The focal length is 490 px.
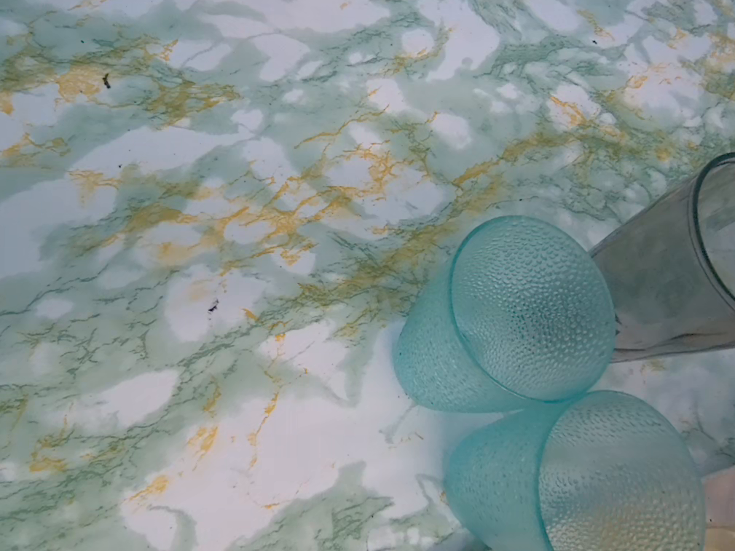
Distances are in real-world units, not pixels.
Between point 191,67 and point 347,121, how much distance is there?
0.365ft

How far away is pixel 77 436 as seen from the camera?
0.250m

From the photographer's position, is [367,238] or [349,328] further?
[367,238]

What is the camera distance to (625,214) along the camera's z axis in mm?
398

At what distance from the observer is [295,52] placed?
14.33 inches

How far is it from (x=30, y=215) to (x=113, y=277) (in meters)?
0.058

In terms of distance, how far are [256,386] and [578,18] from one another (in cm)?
40.9

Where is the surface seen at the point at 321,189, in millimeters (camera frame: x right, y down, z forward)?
(-31, -54, 335)

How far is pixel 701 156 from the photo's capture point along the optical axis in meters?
0.441

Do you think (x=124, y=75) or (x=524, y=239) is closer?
(x=524, y=239)

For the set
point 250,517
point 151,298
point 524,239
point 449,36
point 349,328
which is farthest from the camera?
point 449,36

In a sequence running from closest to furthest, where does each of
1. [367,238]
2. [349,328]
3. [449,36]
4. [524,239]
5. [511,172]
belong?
[524,239]
[349,328]
[367,238]
[511,172]
[449,36]

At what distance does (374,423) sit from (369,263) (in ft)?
0.319

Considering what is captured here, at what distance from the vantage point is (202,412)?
0.887ft

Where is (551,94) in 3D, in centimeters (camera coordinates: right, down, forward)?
(15.1, -13.8, 41.8)

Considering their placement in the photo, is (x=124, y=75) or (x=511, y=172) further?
(x=511, y=172)

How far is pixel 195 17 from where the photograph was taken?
13.81 inches

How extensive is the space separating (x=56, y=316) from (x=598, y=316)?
10.98 inches

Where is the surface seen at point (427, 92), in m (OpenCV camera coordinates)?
(0.045, -0.130, 0.385)

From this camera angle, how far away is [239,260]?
0.998 feet

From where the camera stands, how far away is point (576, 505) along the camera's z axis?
0.626ft

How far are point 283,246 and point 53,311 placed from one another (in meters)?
0.136

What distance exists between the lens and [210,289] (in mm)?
293
